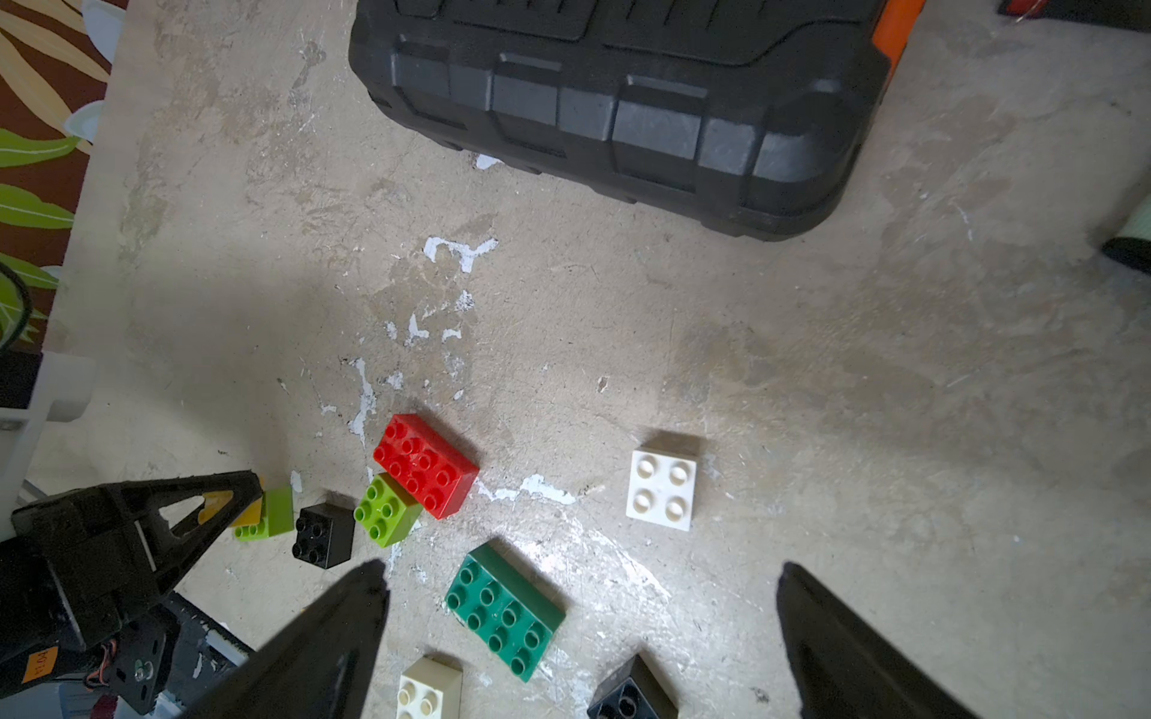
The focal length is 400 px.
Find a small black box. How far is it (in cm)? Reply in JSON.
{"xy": [325, 522], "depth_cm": 27.5}
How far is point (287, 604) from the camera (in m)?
0.31
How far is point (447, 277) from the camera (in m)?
0.28
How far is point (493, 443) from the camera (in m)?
0.26
